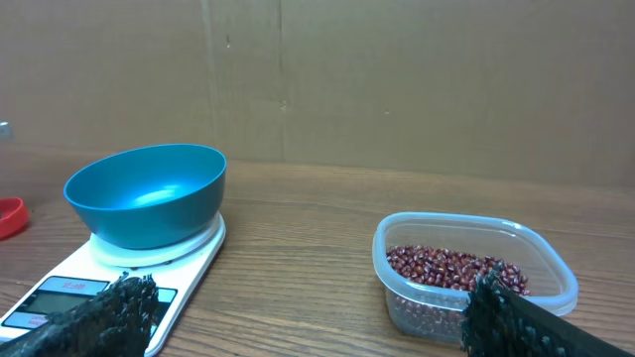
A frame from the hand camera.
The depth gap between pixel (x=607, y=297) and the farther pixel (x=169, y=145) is 102 millimetres.
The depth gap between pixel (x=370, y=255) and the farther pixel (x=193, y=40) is 192 millimetres.
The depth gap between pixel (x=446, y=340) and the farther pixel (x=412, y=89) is 273 millimetres.
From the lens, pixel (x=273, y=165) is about 636 millimetres away.
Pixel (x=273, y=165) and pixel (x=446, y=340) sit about 441 millimetres from each other.
